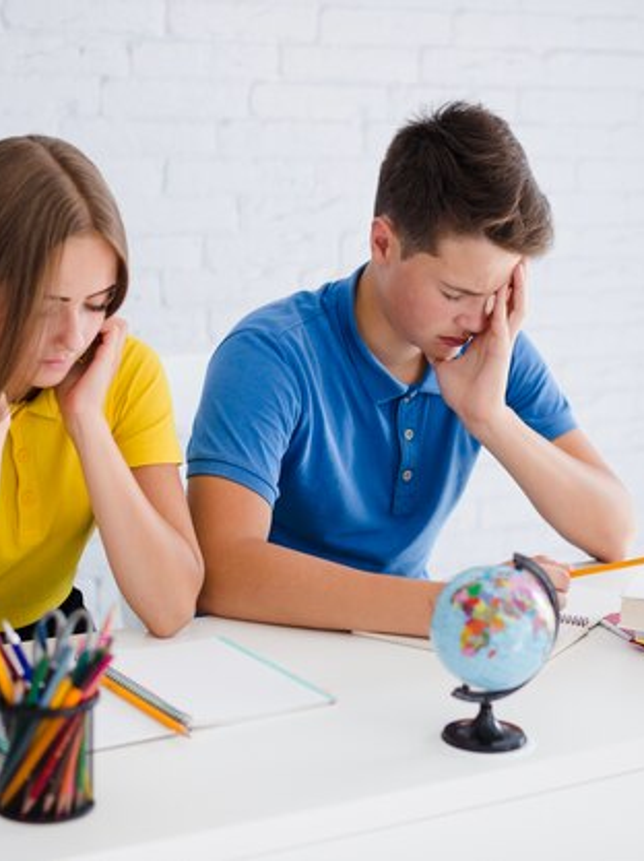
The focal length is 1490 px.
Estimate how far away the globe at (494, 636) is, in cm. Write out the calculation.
Opposite edges: (494, 564), (494, 693)
Real size parallel to the image plane ≈ 10.4 cm
Size in the image = 693 − 564 = 129 px
Distance = focal length × real size ÷ size in the image = 1490 × 10.4 ÷ 129 = 120.1 cm
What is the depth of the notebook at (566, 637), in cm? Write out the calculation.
Opposite edges: (374, 641), (607, 594)
Real size parallel to the image plane ≈ 25.5 cm
Size in the image = √((607 − 374)² + (641 − 594)²) = 238 px
Distance = focal length × real size ÷ size in the image = 1490 × 25.5 ÷ 238 = 159.6 cm
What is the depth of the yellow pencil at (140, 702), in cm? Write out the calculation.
Opposite edges: (104, 679), (187, 734)
Real size parallel to the image plane ≈ 8.6 cm
Size in the image = √((187 − 104)² + (734 − 679)²) = 100 px
Distance = focal length × real size ÷ size in the image = 1490 × 8.6 ÷ 100 = 128.1 cm
